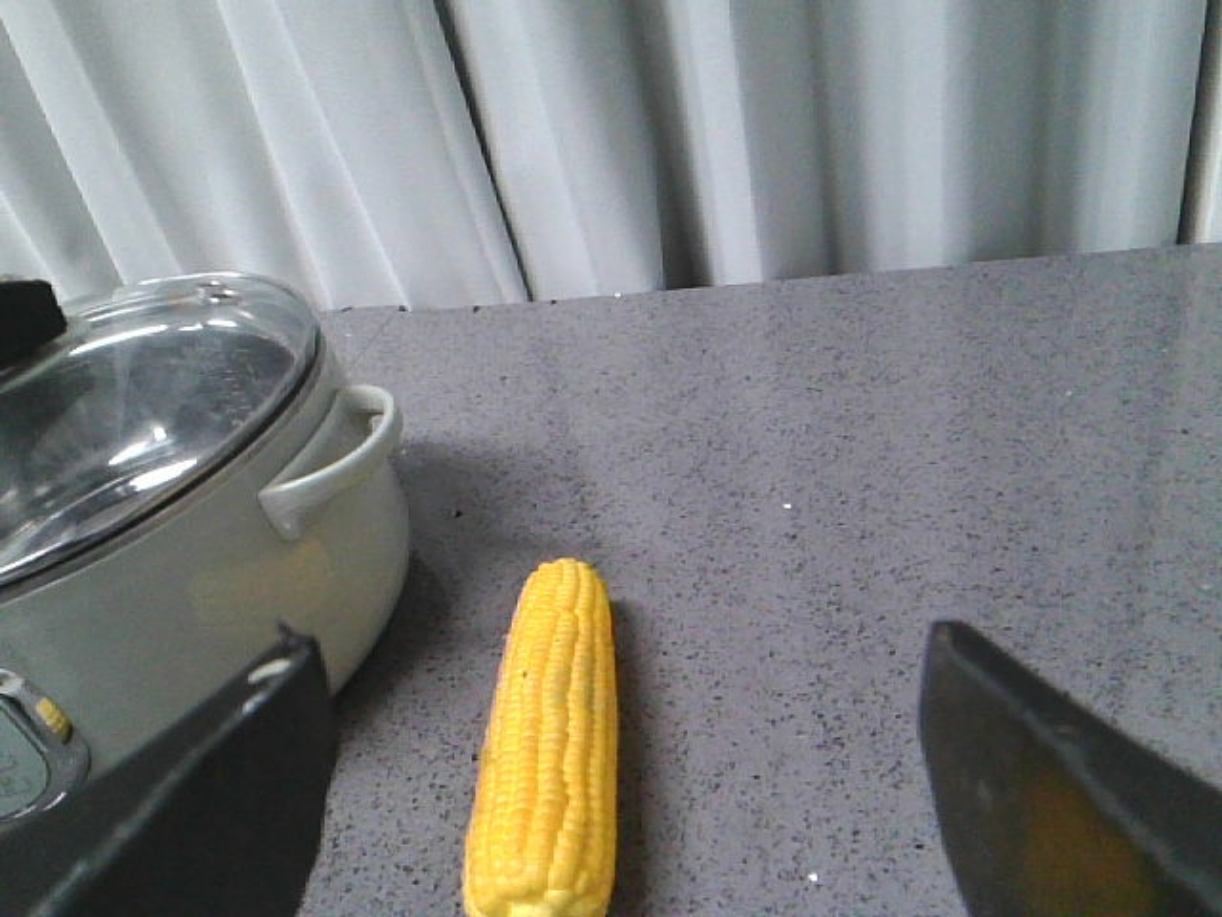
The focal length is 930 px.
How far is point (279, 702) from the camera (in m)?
0.096
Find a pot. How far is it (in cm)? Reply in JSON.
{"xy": [201, 495], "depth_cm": 33.0}
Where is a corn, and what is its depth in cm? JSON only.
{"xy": [541, 835], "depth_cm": 29.0}
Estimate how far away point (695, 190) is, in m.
0.695
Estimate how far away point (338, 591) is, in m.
0.388
